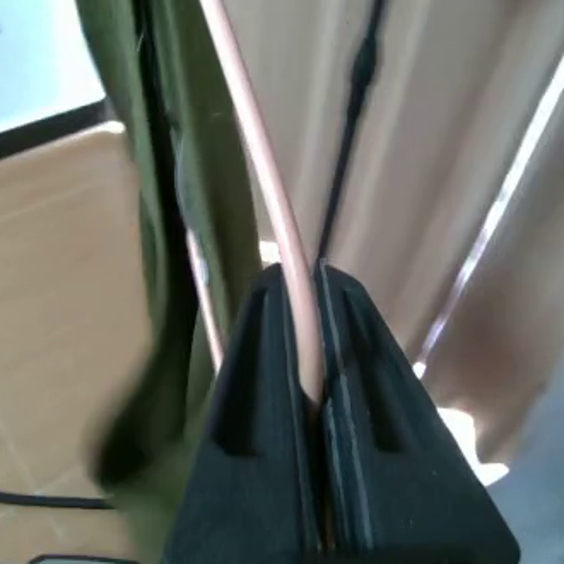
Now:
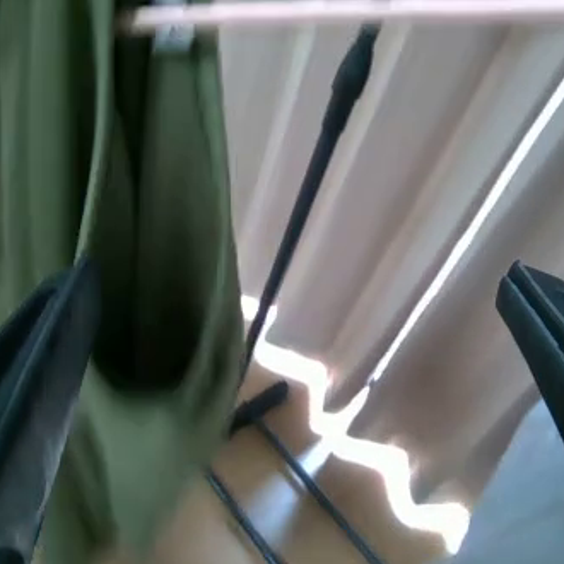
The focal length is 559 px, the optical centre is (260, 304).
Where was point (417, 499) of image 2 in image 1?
[483, 458]
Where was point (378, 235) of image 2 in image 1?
[420, 205]
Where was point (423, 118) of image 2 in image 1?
[446, 90]
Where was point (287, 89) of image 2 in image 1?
[321, 78]
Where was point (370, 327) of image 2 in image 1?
[423, 295]
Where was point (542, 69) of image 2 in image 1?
[557, 28]
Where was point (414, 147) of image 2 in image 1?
[442, 119]
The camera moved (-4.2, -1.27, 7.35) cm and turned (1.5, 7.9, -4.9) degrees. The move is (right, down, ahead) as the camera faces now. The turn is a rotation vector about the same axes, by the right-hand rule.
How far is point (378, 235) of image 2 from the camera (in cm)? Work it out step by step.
Same point in image 1: (420, 205)
Lens distortion: small
Corrected for the turn = (420, 205) rotated by (-1.5, -7.9, 4.9) degrees = (346, 233)
Disparity in x = 346 - 378 = -32 px
Pixels from centre = 346 - 260 = 86 px
Depth = (focal length * move right - pixels from centre * move ahead) / disparity = (559 * (-4.2) - 86 * 7.35) / (-32) = (-2347.8 - 632.1) / (-32) = -2979.9 / (-32) = 93.1 cm
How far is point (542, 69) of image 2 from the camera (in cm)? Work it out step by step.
Same point in image 1: (557, 28)
Lens distortion: small
Corrected for the turn = (557, 28) rotated by (-1.5, -7.9, 4.9) degrees = (481, 83)
Disparity in x = 481 - 542 = -61 px
Pixels from centre = 481 - 260 = 221 px
Depth = (focal length * move right - pixels from centre * move ahead) / disparity = (559 * (-4.2) - 221 * 7.35) / (-61) = (-2347.8 - 1624.35) / (-61) = -3972.15 / (-61) = 65.1 cm
